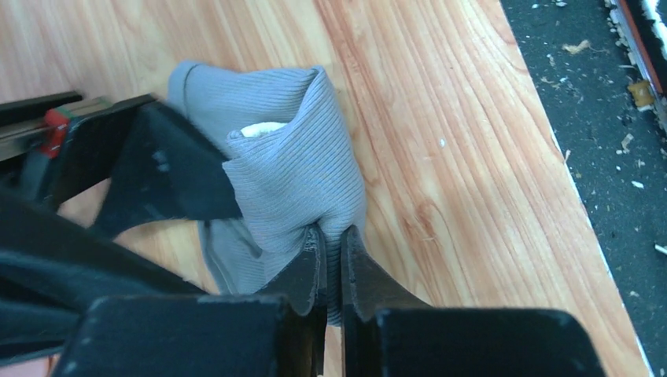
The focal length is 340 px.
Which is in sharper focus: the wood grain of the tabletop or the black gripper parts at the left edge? The wood grain
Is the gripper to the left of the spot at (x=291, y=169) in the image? No.
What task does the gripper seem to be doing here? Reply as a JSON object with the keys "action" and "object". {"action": "gripping", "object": "grey ribbed fabric item"}
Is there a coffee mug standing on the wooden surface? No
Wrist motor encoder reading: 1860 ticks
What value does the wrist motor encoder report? 1860 ticks
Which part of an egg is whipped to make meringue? The egg white
